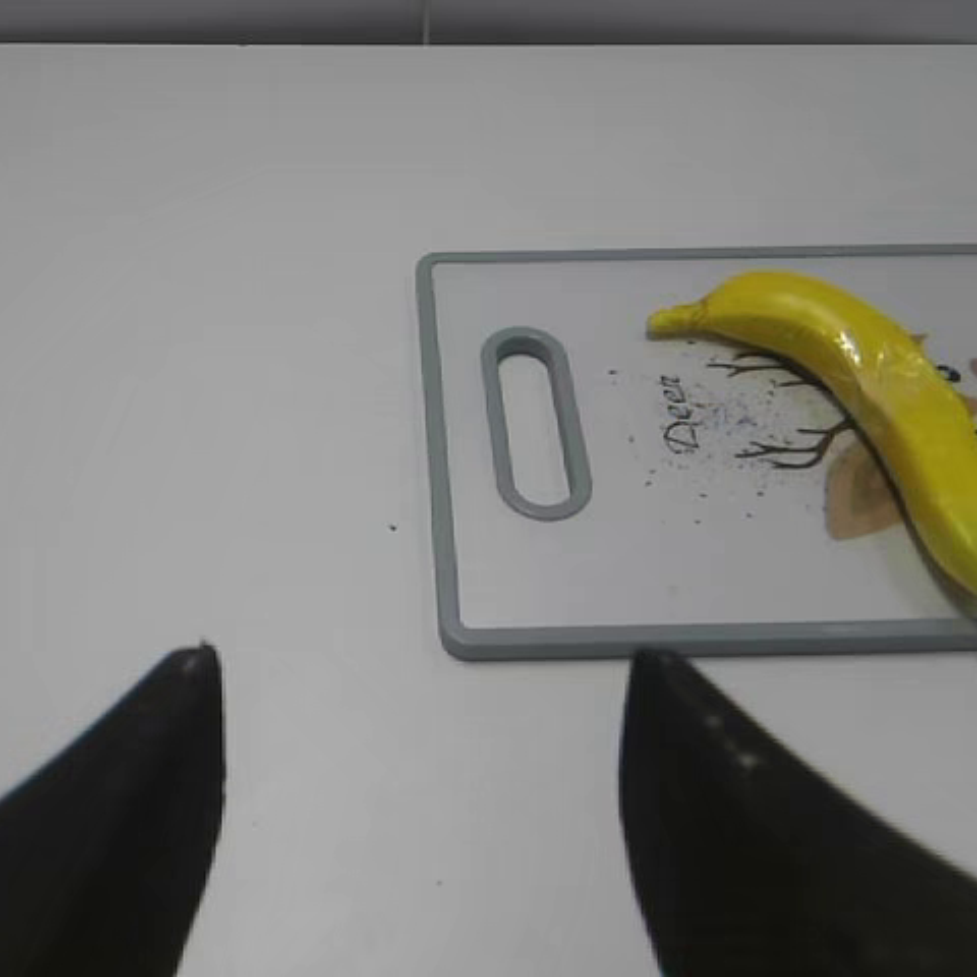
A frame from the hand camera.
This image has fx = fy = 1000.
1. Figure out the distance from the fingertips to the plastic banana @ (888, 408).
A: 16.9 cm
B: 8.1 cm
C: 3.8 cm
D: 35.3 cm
D
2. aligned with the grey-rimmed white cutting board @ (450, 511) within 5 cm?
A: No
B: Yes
A
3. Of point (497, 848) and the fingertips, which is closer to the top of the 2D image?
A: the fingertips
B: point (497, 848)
A
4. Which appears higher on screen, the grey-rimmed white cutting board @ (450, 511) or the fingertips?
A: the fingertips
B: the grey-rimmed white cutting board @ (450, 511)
B
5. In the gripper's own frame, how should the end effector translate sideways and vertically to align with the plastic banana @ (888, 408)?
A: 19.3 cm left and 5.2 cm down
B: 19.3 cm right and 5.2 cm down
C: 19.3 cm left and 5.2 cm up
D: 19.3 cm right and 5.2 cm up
B
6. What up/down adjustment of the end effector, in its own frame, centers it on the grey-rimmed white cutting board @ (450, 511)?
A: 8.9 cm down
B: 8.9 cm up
A
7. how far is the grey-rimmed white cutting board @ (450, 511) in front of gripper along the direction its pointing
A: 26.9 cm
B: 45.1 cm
A
